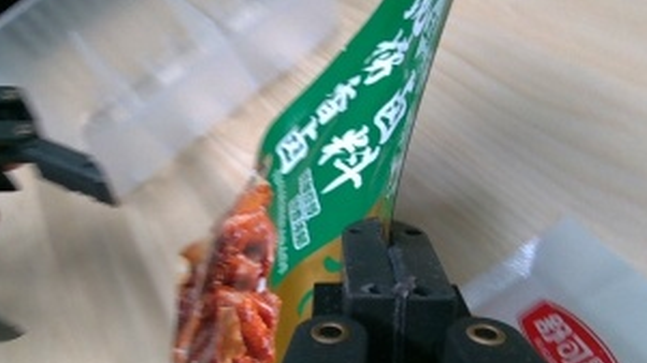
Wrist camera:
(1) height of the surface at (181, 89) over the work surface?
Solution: 4.6 centimetres
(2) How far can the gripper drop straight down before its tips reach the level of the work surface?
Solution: 10.7 centimetres
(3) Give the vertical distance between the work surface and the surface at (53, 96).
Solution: 3.6 centimetres
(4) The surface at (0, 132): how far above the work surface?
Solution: 11.1 centimetres
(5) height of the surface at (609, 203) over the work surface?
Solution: 0.0 centimetres
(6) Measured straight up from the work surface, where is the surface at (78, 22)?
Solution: 6.6 centimetres
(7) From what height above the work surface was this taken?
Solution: 20.1 centimetres
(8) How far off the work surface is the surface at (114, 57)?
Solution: 3.1 centimetres
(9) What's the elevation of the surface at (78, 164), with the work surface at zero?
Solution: 9.2 centimetres
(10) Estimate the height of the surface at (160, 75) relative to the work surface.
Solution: 0.0 centimetres
